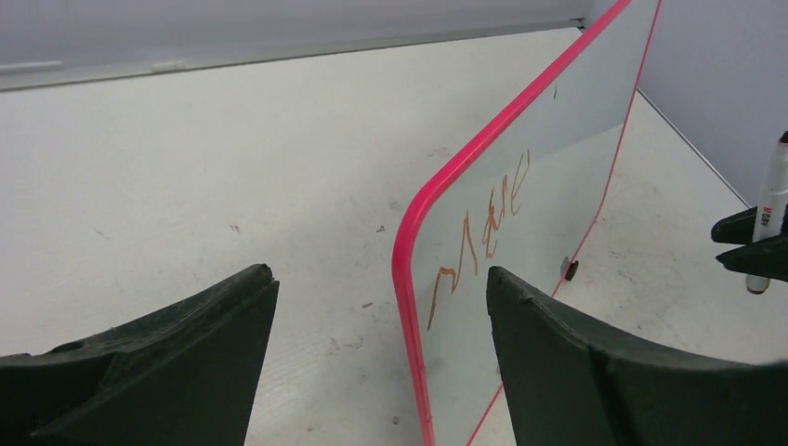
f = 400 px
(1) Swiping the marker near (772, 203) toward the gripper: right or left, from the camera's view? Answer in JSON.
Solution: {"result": "left"}
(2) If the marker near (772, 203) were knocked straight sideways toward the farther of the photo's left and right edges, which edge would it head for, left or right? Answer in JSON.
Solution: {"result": "left"}
